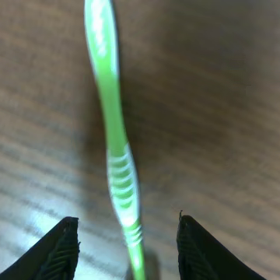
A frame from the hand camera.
**Question:** what correction lines the end effector up with the green toothbrush at (114, 148)? horizontal and vertical
**Answer:** left: 0.3 cm, up: 1.3 cm

**Question:** I need the approach-axis distance from the fingertips to the green toothbrush at (114, 148).
**Answer:** 4.2 cm

